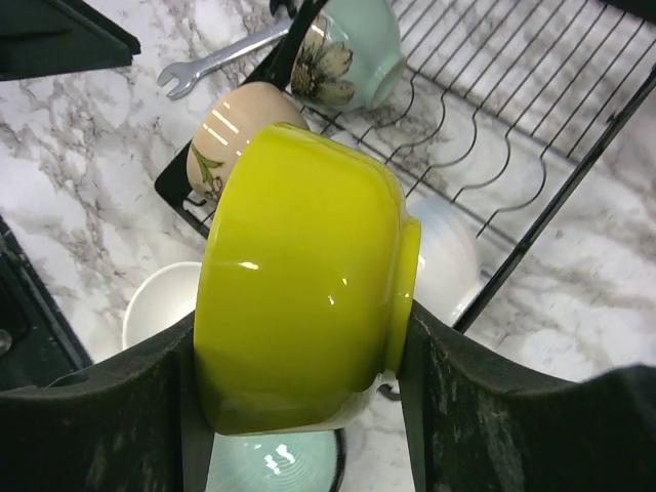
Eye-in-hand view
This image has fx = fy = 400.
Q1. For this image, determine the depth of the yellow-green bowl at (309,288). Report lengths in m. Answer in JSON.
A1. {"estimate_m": 0.098}

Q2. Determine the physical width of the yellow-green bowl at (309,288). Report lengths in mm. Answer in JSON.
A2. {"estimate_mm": 58}

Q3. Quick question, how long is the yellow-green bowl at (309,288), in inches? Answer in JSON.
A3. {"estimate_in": 3.4}

